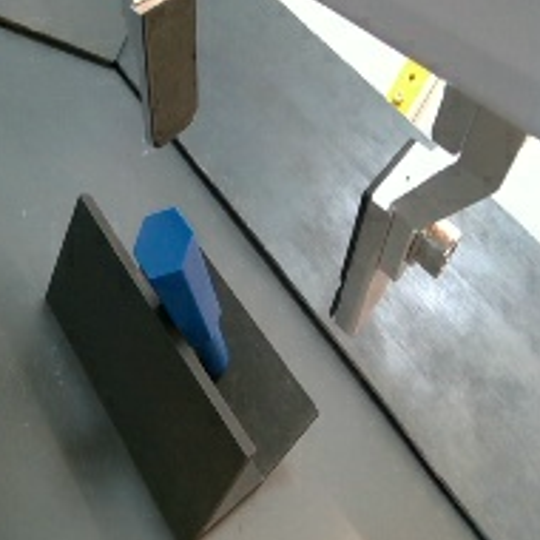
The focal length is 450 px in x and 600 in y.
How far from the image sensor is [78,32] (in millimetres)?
461

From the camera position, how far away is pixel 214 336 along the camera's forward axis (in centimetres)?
21.3

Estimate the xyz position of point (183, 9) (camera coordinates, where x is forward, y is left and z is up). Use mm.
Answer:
(189, 37, 83)

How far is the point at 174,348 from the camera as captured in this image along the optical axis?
17.4cm

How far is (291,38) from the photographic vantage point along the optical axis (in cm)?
53.0

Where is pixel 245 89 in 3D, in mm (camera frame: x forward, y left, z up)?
(499, 28, 150)

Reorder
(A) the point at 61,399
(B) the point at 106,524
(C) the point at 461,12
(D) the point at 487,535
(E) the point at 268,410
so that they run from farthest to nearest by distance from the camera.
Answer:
(D) the point at 487,535 → (E) the point at 268,410 → (A) the point at 61,399 → (B) the point at 106,524 → (C) the point at 461,12

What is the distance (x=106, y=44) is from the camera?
19.50 inches

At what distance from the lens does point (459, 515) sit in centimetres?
34.2

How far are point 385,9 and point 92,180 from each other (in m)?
0.273

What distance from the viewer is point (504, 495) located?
0.346m

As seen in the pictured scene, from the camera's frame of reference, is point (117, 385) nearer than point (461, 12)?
No

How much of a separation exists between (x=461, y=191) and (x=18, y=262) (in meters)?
0.206

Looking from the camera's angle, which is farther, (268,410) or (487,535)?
(487,535)

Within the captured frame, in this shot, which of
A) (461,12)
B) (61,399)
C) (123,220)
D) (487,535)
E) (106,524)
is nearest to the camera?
(461,12)

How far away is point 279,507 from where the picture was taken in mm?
229

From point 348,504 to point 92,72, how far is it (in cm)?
40.6

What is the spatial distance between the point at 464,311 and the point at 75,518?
34.8 centimetres

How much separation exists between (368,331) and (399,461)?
8.8cm

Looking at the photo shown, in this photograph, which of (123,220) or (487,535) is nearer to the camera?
(123,220)

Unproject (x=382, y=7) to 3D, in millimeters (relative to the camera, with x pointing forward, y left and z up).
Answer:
(100, -24, 42)

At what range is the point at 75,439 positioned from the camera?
177mm

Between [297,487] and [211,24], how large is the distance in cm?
43.7
